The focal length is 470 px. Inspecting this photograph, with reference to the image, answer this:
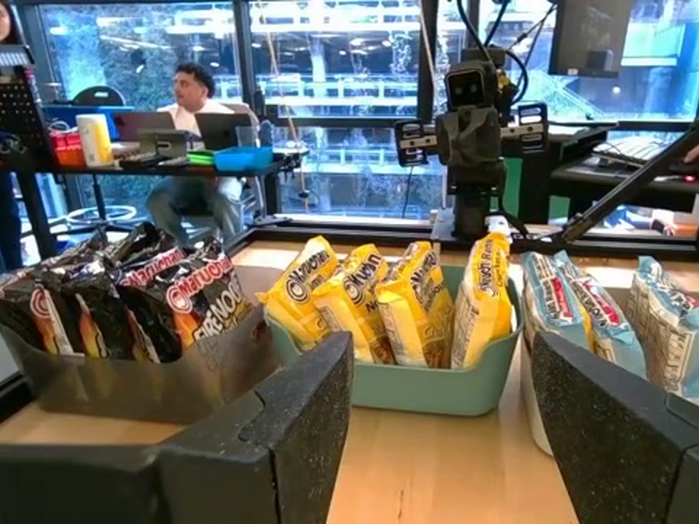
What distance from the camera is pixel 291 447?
66 mm

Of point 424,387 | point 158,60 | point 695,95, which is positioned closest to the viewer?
point 424,387

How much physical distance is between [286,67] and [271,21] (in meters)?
0.29

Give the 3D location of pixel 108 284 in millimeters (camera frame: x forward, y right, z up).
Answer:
(346, -167, -16)

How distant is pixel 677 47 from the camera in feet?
9.01

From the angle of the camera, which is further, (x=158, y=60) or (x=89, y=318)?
(x=158, y=60)

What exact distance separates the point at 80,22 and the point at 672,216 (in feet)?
12.52

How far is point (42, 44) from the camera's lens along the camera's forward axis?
11.417 feet

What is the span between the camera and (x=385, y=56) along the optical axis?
3.07 m

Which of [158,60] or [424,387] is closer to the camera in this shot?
[424,387]

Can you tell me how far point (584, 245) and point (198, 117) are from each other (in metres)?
2.14

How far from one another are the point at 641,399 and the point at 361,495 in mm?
270

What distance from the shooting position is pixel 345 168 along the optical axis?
3.32 metres

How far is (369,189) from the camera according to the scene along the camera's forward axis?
3.34m

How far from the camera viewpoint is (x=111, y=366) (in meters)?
0.37

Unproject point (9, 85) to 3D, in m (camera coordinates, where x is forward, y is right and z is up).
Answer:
(2.124, -1.416, 0.742)

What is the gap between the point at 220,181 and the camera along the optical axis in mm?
2899
